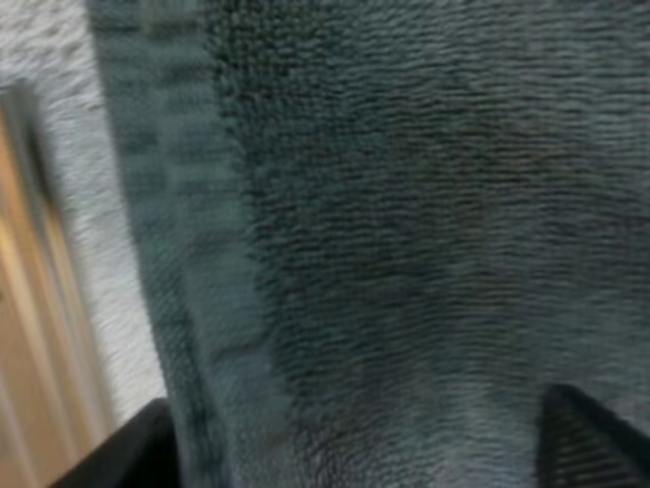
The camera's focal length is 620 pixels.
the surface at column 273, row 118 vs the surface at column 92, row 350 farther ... the surface at column 92, row 350
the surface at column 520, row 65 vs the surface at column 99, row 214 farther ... the surface at column 99, row 214
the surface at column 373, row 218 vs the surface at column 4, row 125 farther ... the surface at column 4, row 125
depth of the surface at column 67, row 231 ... 177 millimetres
